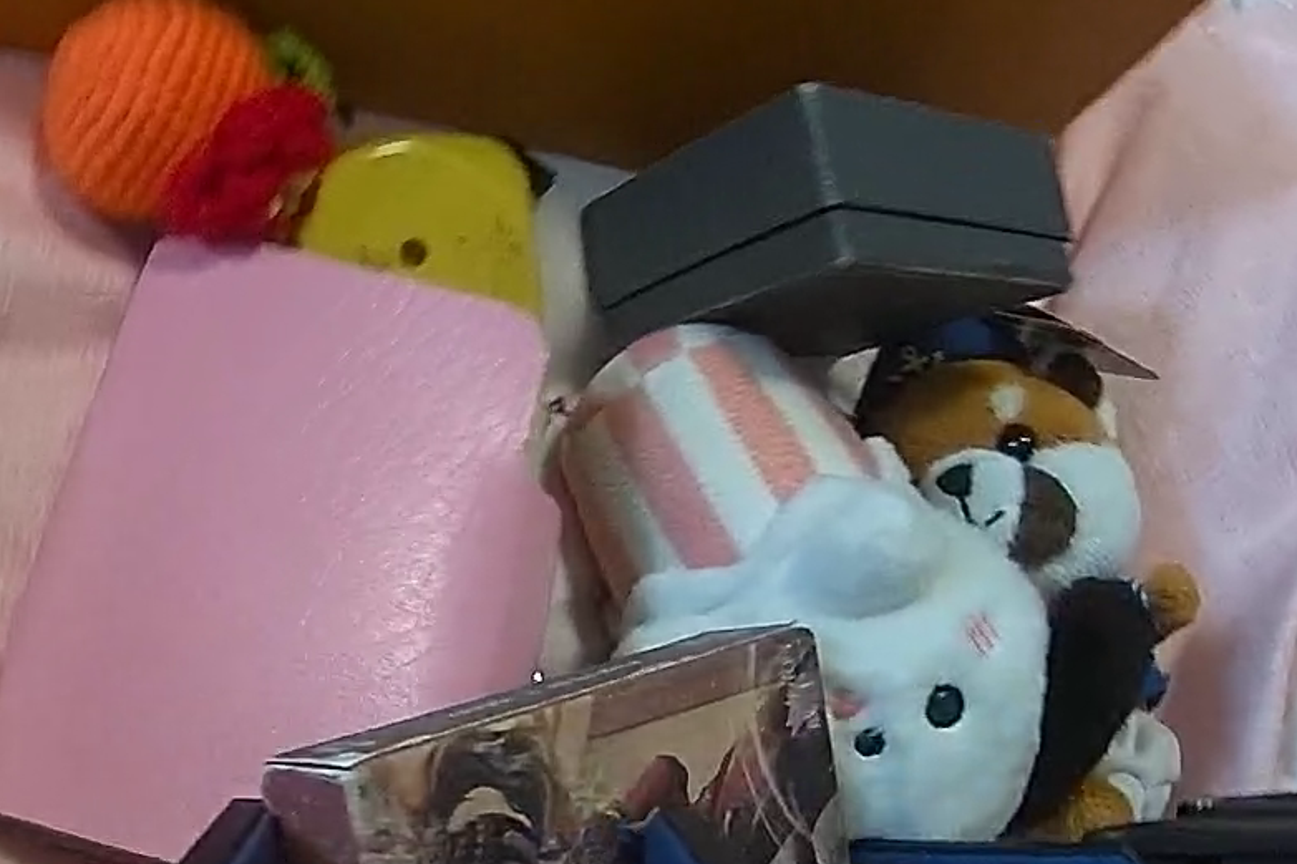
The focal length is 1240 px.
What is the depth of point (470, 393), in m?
0.20
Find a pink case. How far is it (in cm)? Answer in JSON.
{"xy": [291, 563], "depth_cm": 18.7}
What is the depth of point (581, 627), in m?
0.22
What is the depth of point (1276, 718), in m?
0.24
